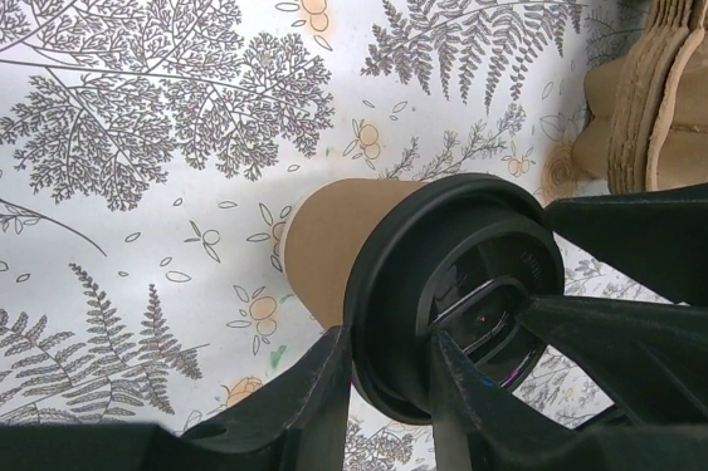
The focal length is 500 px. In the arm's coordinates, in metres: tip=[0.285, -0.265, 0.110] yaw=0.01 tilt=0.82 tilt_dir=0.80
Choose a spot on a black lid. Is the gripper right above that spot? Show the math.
Black lid: at (390, 264)
Spot straight below the gripper: (388, 340)
Offset right in the image ≈ 0.001 m
Offset up in the image ≈ 0.024 m
Image right, in the arm's axes = (cos(yaw), sin(yaw)) = (cos(0.01), sin(0.01)) = (1.000, 0.010)
Image up, in the arm's axes = (-sin(yaw), cos(yaw)) = (-0.010, 1.000)
Move = offset right × image right + offset up × image up = 0.001 × (1.000, 0.010) + 0.024 × (-0.010, 1.000) = (0.001, 0.024) m
Goal = tip + move = (0.285, -0.265) + (0.001, 0.024) = (0.286, -0.241) m
Length of the move = √(0.001² + 0.024²) = 0.024 m
Lined up (within 0.02 m)? 0.024 ≥ 0.02, so no
